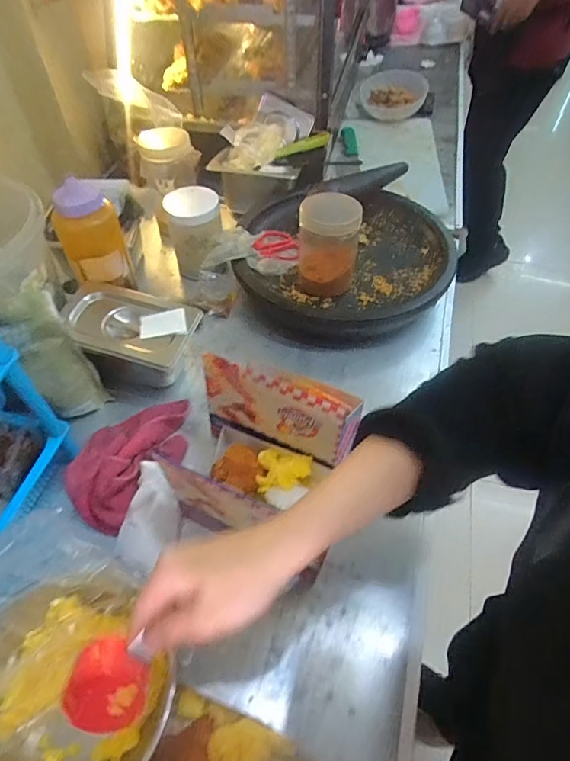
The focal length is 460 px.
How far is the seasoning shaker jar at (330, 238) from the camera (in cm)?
71.3
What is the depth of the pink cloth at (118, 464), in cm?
59.2
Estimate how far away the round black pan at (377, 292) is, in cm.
79.8
